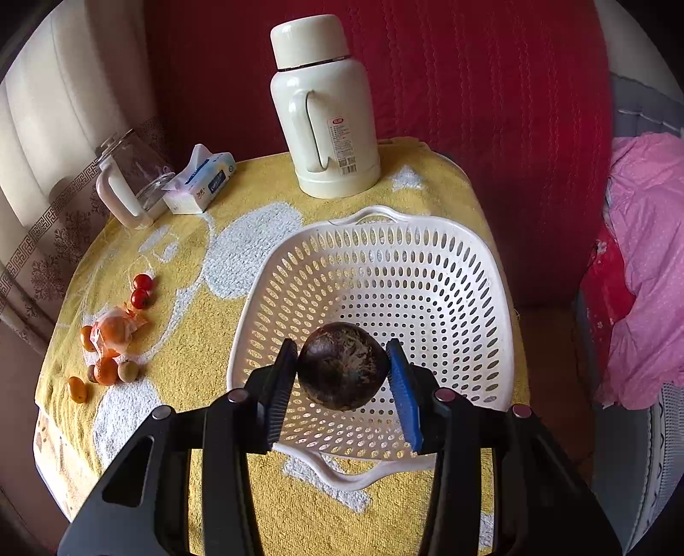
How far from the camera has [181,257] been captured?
32.5cm

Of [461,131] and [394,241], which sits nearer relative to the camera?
[394,241]

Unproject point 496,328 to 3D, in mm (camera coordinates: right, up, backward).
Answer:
(92, -28, -132)

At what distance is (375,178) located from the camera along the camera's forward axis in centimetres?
34.7

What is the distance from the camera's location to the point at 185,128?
0.808 meters

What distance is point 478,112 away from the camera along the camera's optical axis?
1.878 ft

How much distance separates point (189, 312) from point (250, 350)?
0.520 ft

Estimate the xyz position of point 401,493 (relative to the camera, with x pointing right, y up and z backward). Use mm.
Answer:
(44, -152, -138)

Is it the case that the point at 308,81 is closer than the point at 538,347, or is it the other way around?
the point at 308,81

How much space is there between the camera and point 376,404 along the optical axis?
18.1 centimetres

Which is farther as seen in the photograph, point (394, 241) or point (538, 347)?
point (538, 347)

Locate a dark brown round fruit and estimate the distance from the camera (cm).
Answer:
(342,366), 10.4 cm

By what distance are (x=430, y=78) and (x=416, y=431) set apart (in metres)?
0.828

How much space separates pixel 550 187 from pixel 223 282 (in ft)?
3.072

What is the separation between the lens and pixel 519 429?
0.055 metres

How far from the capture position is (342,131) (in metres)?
0.271

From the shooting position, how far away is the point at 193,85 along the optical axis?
2.216 feet

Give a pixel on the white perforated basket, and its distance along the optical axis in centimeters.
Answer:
(428, 274), 20.9 centimeters

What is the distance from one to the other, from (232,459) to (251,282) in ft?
0.800
